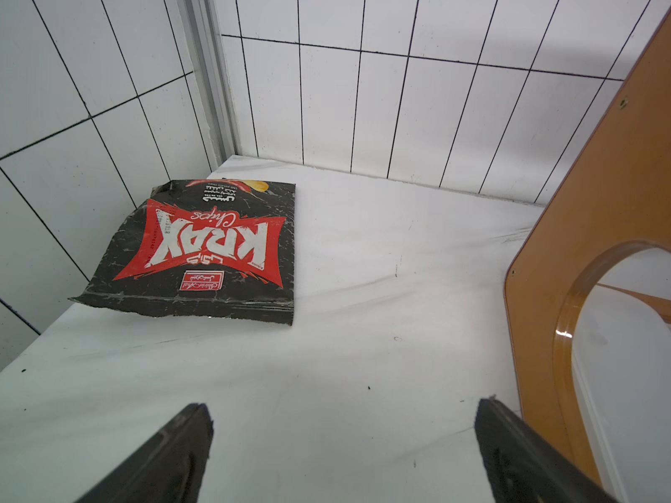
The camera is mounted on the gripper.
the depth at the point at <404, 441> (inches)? I'd say 6.8 in.
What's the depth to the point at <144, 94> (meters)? 0.309 m or so.
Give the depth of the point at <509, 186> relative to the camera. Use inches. The depth is 15.5 in.
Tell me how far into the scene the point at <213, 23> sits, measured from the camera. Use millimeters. The depth is 353 mm.
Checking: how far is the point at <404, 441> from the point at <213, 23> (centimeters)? Looks like 46.2 cm.
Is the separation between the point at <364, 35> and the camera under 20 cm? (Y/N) N.
